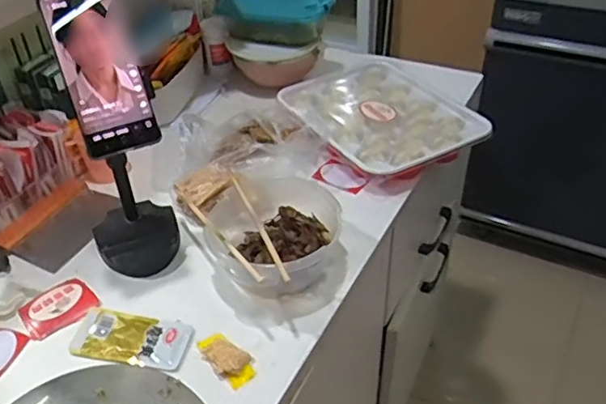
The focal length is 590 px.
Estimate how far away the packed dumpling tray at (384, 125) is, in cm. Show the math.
Edge pixels: (277, 97), (491, 133)
Actual span ≈ 33.7 cm
Span in the image = √((491 - 277)² + (133 - 97)²) = 217 px
Distance from the camera = focal length × actual span / span in the image = 590 × 33.7 / 217 = 91.6 cm
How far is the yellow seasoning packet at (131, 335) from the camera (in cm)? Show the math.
Edge pixels: (77, 330), (187, 350)
Actual span ≈ 12.1 cm
Span in the image = √((187 - 77)² + (350 - 330)²) = 112 px
Distance from the camera = focal length × actual span / span in the image = 590 × 12.1 / 112 = 63.7 cm
